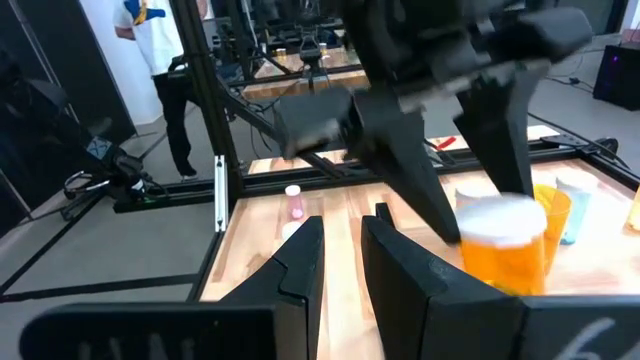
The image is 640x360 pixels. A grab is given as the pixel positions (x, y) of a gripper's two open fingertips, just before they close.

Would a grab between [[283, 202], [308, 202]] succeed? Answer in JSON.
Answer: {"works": true}

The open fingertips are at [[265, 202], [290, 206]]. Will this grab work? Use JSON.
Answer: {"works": false, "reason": "finger_hits_object"}

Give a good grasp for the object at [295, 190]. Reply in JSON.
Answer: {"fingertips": [[284, 203], [306, 201]]}

